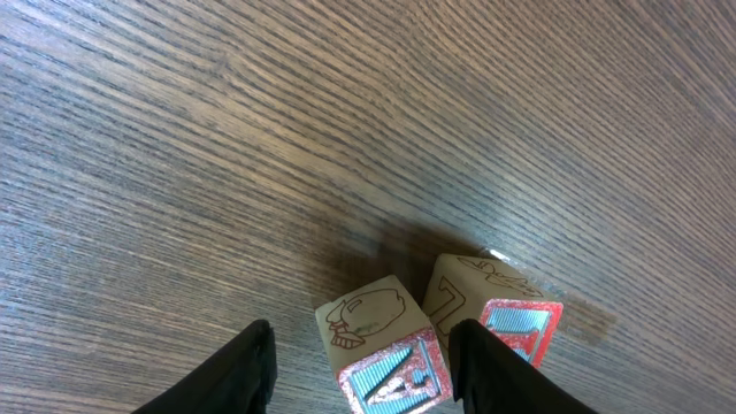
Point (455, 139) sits 12 cm from the camera.
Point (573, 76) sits 13 cm from the camera.
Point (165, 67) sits 9 cm from the camera.
